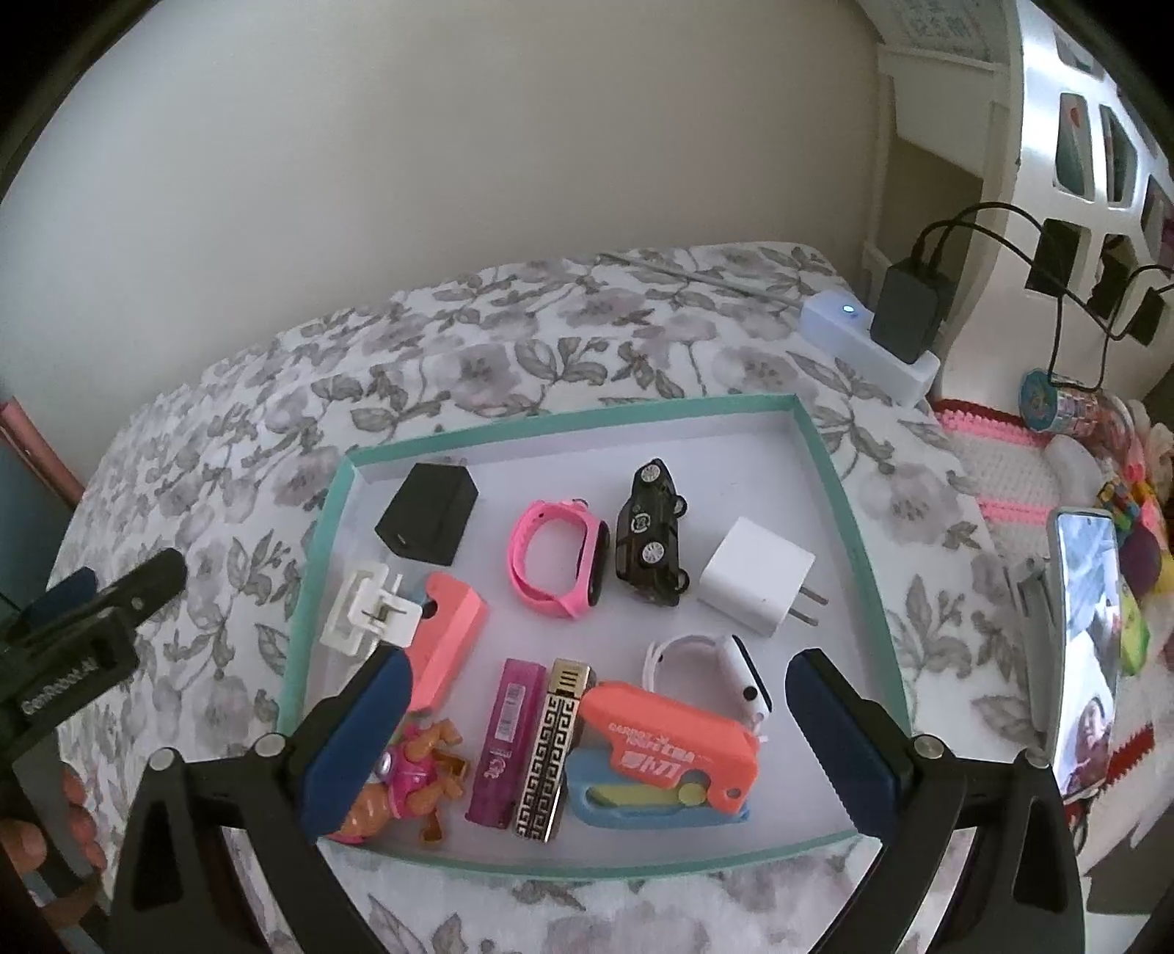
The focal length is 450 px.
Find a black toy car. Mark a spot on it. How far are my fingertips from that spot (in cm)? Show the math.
Where the fingertips would meet: at (599, 642), depth ≈ 12.9 cm
Black toy car: at (646, 528), depth ≈ 20.2 cm
Ahead = object depth - fingertip depth = 20.2 - 12.9 = 7.3 cm
Right of the fingertips ≈ 2.2 cm
Down from the fingertips ≈ -3.2 cm
Distance = sqrt(ahead^2 + right^2 + down^2) = sqrt(7.3^2 + 2.2^2 + (-3.2)^2) = 8.3 cm
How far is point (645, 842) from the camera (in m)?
0.155
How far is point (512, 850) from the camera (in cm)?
15.8
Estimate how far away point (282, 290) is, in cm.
46.1
